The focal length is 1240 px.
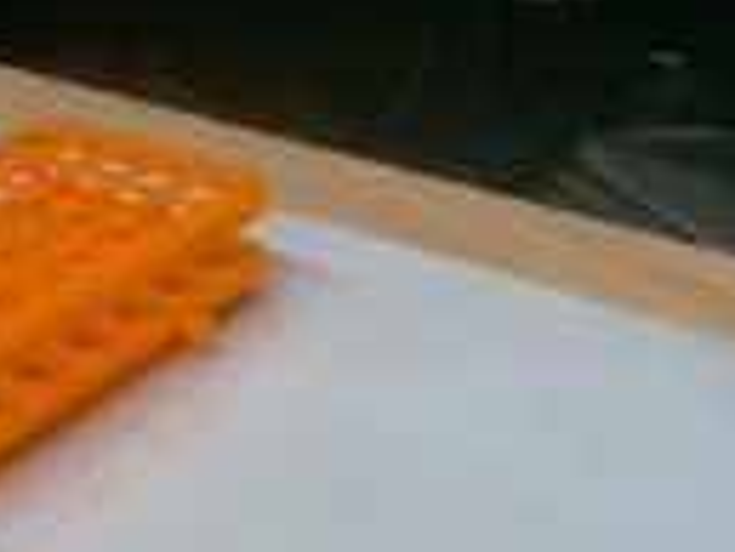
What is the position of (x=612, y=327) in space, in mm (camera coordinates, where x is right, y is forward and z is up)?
(92, 458, -20)

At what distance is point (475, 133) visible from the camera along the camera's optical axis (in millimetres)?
1802

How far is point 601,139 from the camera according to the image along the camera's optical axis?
2141 millimetres

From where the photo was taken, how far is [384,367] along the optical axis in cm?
44.3

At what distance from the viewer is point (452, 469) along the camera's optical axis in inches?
15.40

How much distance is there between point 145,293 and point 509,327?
0.133 meters

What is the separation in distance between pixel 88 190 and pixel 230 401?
10.1 cm

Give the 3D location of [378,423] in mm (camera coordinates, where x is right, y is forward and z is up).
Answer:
(4, 414, -50)

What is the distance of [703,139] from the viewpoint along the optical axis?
2.123 meters

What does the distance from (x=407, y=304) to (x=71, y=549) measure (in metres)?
0.169

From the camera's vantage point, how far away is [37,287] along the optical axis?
0.409 m

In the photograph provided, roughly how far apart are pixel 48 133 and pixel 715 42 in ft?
5.366

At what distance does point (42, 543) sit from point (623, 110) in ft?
6.500

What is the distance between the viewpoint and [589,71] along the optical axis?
6.888ft

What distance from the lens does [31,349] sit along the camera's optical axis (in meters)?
0.390

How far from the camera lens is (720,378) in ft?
1.403

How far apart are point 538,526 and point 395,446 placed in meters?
0.060

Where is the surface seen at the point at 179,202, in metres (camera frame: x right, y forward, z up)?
(-0.067, 0.459, 0.025)
